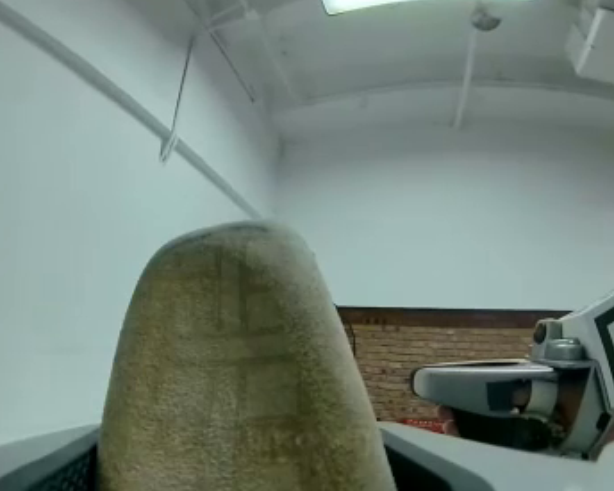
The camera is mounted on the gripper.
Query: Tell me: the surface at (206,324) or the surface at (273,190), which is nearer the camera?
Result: the surface at (206,324)
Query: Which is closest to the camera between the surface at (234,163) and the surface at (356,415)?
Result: the surface at (356,415)
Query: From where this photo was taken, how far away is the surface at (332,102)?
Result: 2260 millimetres
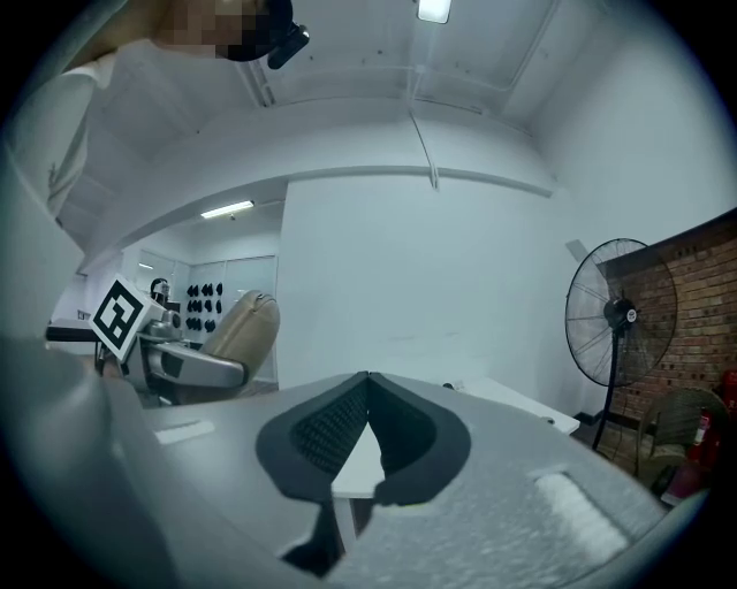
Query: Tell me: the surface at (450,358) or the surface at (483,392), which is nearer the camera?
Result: the surface at (483,392)
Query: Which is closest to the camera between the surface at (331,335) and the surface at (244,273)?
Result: the surface at (331,335)
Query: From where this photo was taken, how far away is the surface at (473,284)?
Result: 906 millimetres
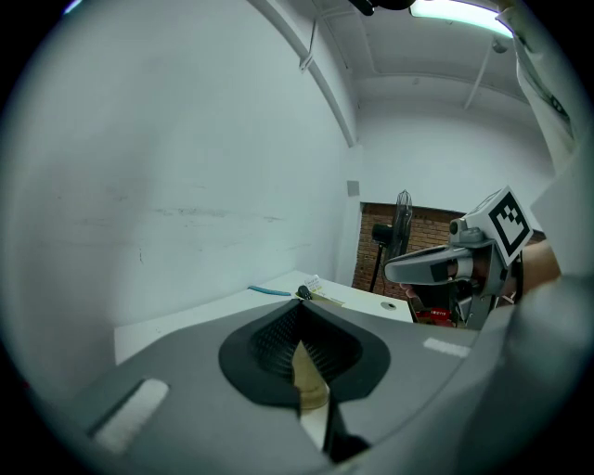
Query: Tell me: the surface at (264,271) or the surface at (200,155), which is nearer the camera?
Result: the surface at (200,155)
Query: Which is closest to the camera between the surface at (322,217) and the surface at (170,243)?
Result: the surface at (170,243)
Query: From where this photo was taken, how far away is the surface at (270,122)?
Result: 465 millimetres
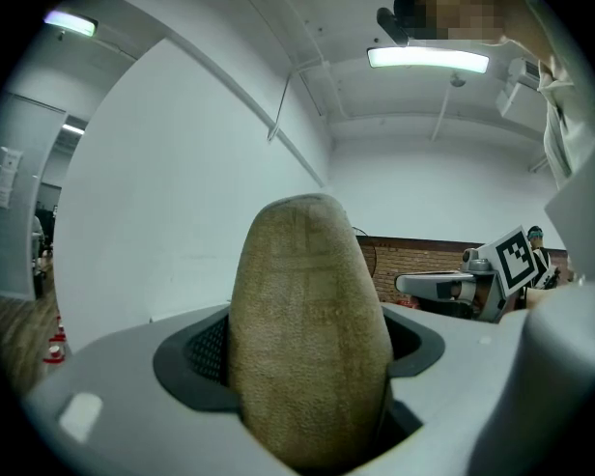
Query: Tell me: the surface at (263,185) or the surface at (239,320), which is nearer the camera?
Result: the surface at (239,320)
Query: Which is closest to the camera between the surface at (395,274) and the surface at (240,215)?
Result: the surface at (240,215)
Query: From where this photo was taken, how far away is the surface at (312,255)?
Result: 82 millimetres
